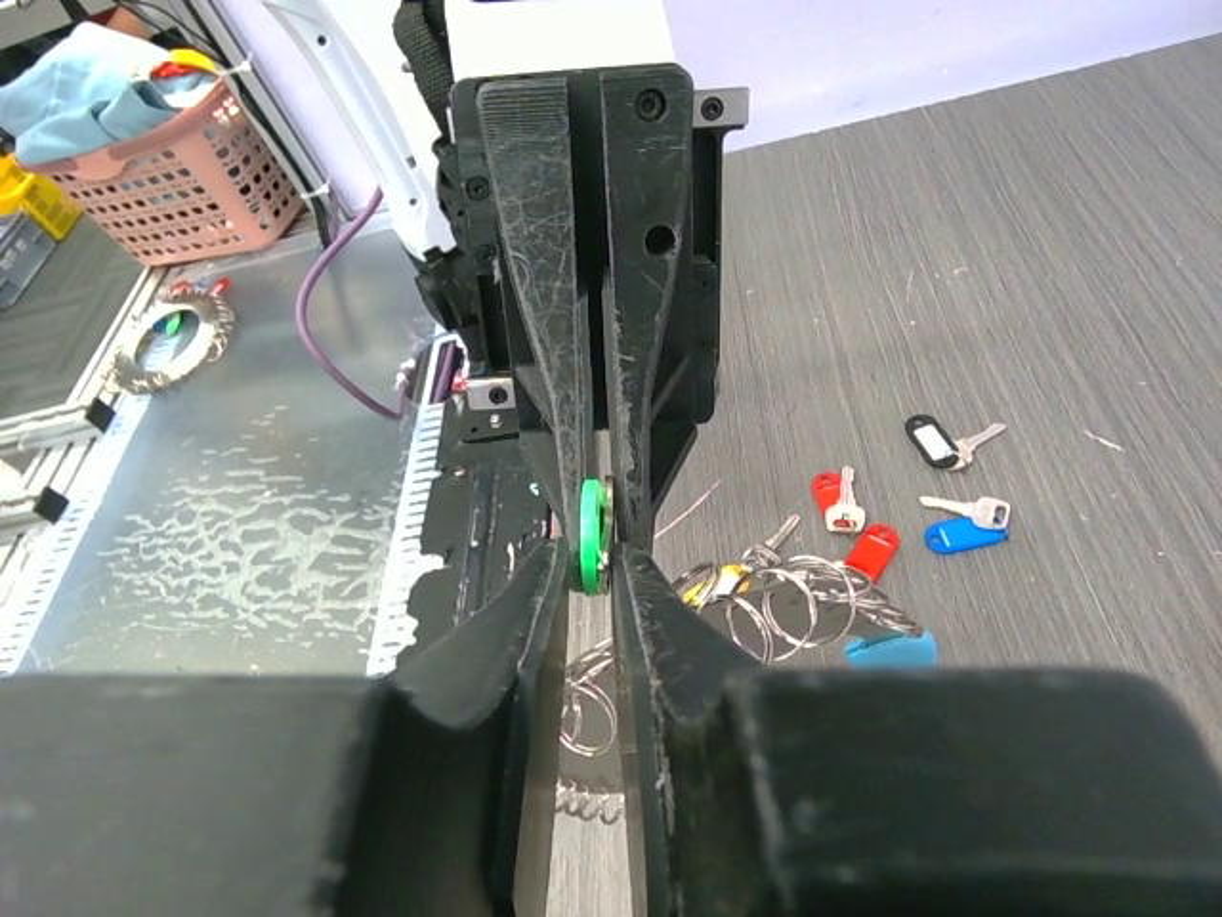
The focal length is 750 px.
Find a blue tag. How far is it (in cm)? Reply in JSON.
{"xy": [902, 650], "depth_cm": 43.2}
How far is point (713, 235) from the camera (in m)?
0.217
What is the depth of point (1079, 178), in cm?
62.0
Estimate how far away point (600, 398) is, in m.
0.183
